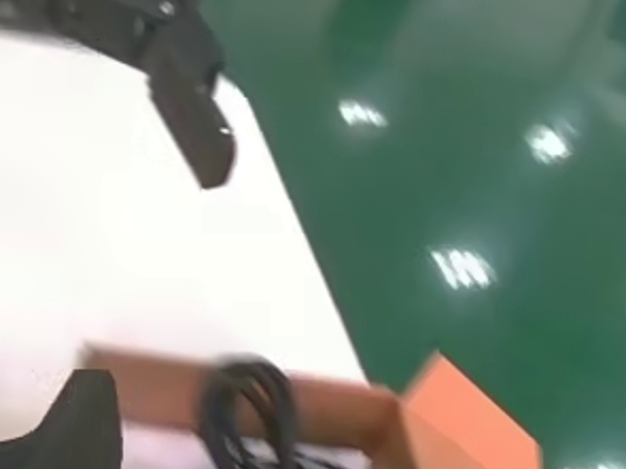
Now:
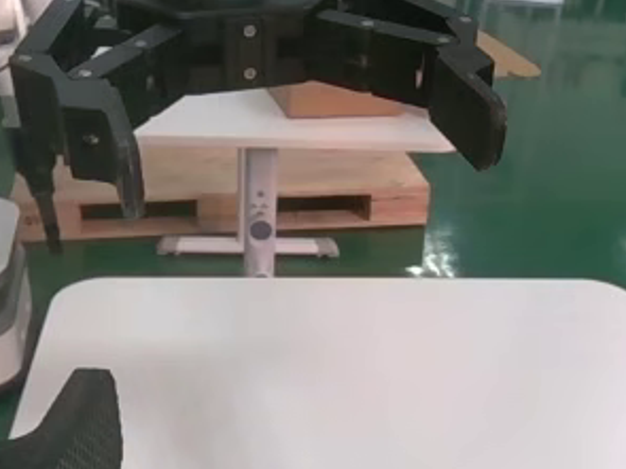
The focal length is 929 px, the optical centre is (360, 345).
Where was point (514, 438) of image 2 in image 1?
[40, 219]
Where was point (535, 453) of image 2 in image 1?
[61, 237]
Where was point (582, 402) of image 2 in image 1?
[137, 190]
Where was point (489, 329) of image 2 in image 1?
[51, 100]
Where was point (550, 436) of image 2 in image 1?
[86, 222]
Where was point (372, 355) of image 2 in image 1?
out of view
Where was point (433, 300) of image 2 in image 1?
out of view
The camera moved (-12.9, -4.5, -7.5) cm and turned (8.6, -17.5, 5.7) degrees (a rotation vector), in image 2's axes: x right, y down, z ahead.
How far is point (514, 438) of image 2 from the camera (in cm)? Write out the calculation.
Same point in image 1: (40, 219)
Lens distortion: small
Without the rotation = (40, 219) rotated by (-8.6, 17.5, -5.7) degrees = (333, 380)
Shift in x = 333 − 514 = -181 px
Pixels from centre = 333 − 360 = -27 px
Depth = (focal length × move right − pixels from centre × move ahead) ÷ shift = (929 × (-12.9) − (-27) × (-7.5)) ÷ (-181) = (-11984.1 − 202.5) ÷ (-181) = -12186.6 ÷ (-181) = 67.3 cm
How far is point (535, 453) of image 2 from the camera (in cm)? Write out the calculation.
Same point in image 1: (61, 237)
Lens distortion: small
Without the rotation = (61, 237) rotated by (-8.6, 17.5, -5.7) degrees = (353, 394)
Shift in x = 353 − 535 = -182 px
Pixels from centre = 353 − 360 = -7 px
Depth = (focal length × move right − pixels from centre × move ahead) ÷ shift = (929 × (-12.9) − (-7) × (-7.5)) ÷ (-182) = (-11984.1 − 52.5) ÷ (-182) = -12036.6 ÷ (-182) = 66.1 cm
